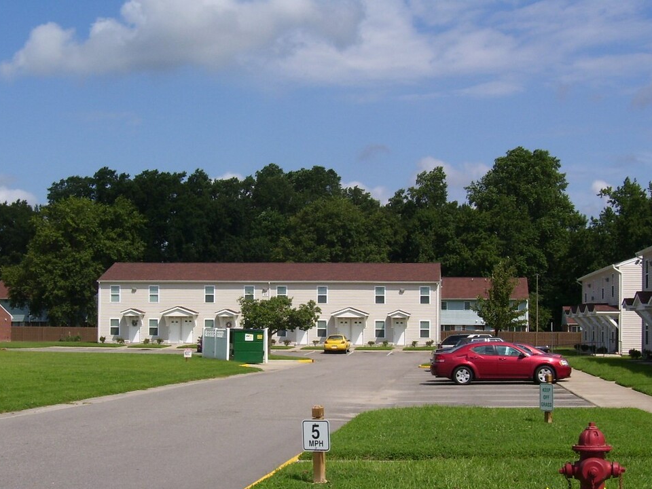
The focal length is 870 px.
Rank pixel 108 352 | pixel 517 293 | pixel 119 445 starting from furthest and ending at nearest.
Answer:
pixel 517 293 > pixel 108 352 > pixel 119 445

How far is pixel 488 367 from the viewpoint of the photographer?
2862cm

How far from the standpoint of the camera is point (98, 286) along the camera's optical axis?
2943 inches

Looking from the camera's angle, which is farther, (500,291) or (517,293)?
(517,293)

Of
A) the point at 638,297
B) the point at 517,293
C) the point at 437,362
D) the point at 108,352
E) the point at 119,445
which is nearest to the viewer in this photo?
the point at 119,445

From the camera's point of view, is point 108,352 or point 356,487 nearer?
point 356,487

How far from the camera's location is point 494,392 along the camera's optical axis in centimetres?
2516

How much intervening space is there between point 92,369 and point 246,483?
22.1 m

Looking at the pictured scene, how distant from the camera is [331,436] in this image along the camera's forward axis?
14.6 metres

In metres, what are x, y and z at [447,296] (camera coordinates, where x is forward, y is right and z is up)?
(78.36, 10.96, -4.68)

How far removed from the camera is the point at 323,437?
982 centimetres

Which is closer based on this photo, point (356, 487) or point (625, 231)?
point (356, 487)

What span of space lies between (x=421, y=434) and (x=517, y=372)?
14.7m

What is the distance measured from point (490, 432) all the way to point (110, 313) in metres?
62.4

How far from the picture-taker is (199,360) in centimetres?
4257

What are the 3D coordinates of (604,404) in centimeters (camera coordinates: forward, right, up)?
(2149, 686, -394)

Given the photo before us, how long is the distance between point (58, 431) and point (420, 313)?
56.5m

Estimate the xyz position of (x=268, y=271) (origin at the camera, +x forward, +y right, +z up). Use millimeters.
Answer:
(73643, -4863, -2274)

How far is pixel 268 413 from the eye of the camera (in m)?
19.3

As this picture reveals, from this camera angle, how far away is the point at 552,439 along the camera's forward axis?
13903 mm

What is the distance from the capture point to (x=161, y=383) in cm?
2826

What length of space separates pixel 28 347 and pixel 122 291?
47.4 feet

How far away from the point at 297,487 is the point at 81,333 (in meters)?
69.2
